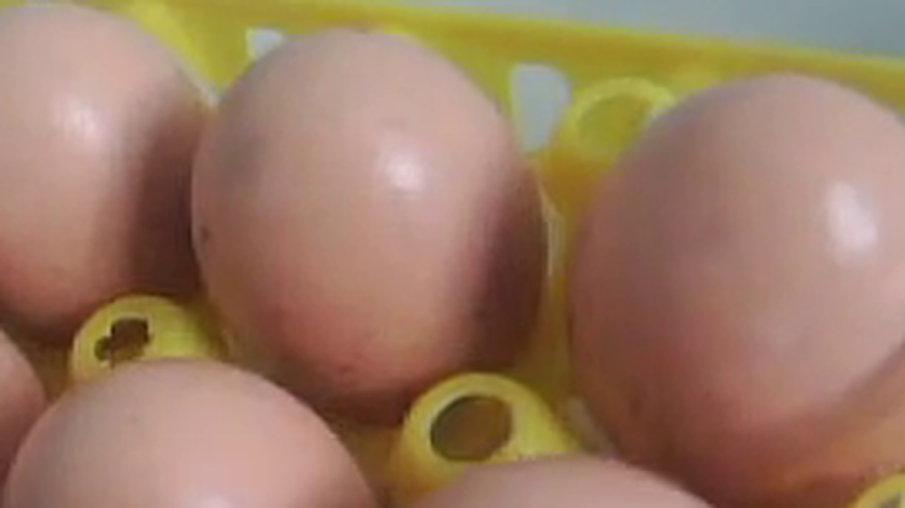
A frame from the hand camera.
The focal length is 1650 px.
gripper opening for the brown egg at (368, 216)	41mm
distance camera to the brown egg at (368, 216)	185mm
